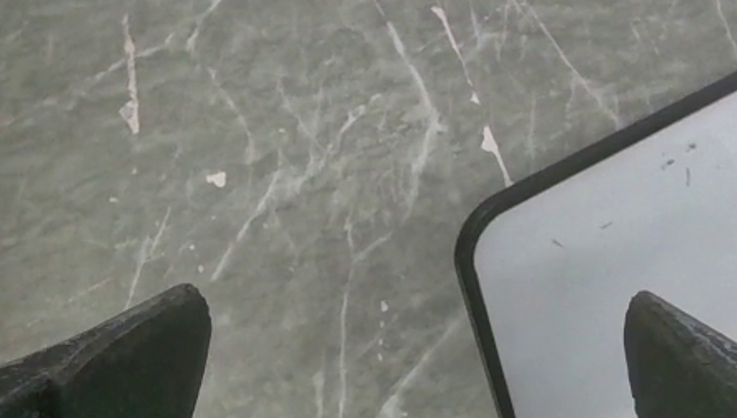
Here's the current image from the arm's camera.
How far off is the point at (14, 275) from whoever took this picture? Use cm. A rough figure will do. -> The point at (14, 275) sits about 44 centimeters away.
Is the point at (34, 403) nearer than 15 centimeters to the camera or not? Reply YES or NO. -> YES
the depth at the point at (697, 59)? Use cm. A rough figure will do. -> That's 51 centimeters.
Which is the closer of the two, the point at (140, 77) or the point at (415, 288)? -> Closer: the point at (415, 288)
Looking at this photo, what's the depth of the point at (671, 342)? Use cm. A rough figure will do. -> Its depth is about 11 centimeters.
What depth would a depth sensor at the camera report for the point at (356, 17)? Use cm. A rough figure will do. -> Estimated at 53 centimeters.
